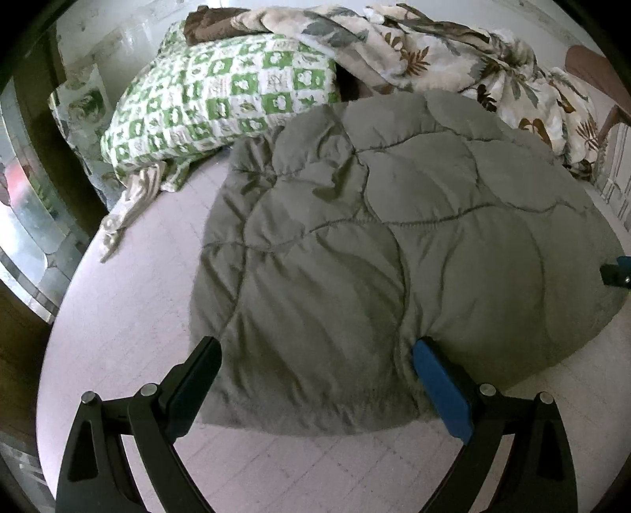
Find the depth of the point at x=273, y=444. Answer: 0.147m
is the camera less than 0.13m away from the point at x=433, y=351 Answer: Yes
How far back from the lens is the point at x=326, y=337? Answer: 0.115m
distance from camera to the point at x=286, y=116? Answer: 0.322m
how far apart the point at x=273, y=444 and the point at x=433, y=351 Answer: 0.138m
